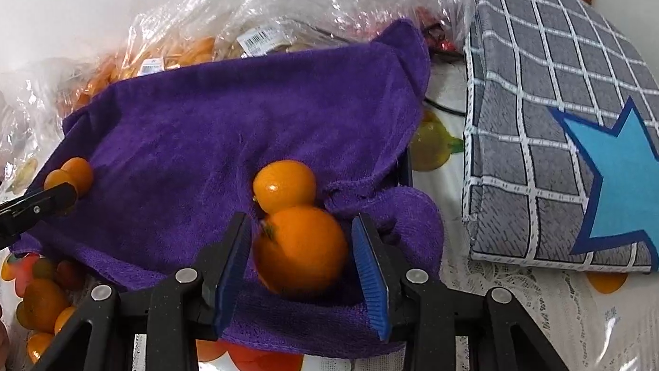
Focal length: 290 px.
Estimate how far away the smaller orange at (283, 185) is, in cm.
15.9
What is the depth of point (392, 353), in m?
0.103
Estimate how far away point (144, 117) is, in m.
0.291
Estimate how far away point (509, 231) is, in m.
0.109
